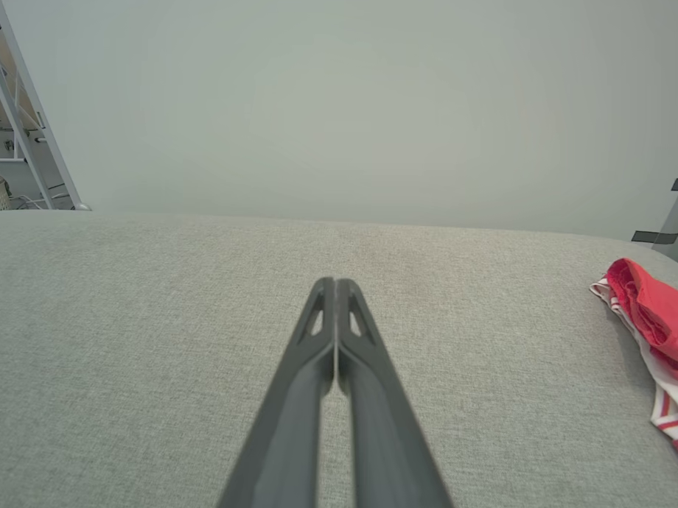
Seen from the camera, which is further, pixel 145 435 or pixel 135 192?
pixel 135 192

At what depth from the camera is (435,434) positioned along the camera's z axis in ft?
0.742

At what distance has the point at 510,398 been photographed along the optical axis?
0.248 metres

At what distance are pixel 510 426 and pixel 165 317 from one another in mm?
275

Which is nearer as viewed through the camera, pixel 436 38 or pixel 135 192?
pixel 436 38

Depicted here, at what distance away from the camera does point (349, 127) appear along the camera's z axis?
2.040 feet

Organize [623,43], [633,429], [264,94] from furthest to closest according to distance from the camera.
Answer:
[264,94]
[623,43]
[633,429]

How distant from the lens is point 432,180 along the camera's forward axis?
642 mm

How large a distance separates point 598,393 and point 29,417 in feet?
1.282

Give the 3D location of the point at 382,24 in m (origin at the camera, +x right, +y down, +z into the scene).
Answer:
(0.064, -0.337, 0.530)

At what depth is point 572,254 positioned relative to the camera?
16.75 inches

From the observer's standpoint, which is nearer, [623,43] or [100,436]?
[100,436]

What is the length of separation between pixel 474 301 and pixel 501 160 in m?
0.359

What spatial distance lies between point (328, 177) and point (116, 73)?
0.446 metres

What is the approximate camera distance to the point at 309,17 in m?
0.542

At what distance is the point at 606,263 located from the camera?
0.407 meters

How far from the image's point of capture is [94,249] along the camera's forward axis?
0.410 m

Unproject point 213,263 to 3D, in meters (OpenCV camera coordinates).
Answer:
(-0.135, 0.011, 0.381)

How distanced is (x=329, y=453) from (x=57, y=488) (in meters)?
0.160

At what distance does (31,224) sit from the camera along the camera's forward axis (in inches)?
18.92

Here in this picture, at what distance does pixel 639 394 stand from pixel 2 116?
3104mm

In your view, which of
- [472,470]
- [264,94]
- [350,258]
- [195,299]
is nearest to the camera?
[472,470]

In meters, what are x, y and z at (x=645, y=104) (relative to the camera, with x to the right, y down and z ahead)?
(0.435, -0.214, 0.518)
